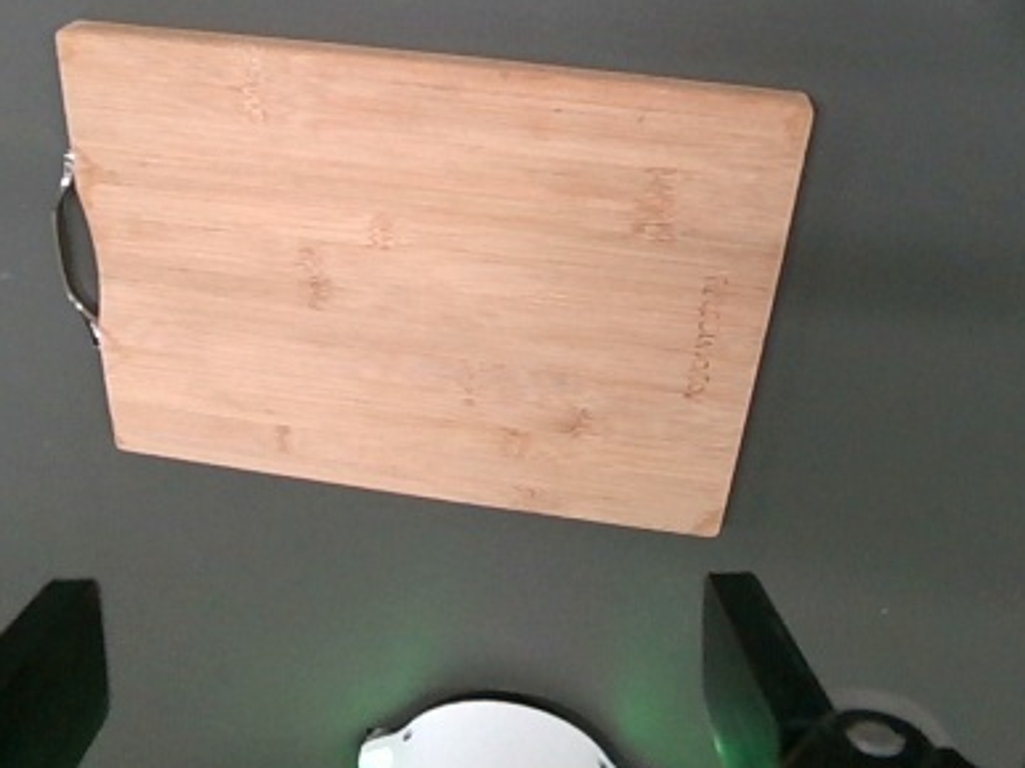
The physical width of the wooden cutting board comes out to 0.327 m.
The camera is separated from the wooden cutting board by 0.485 m.
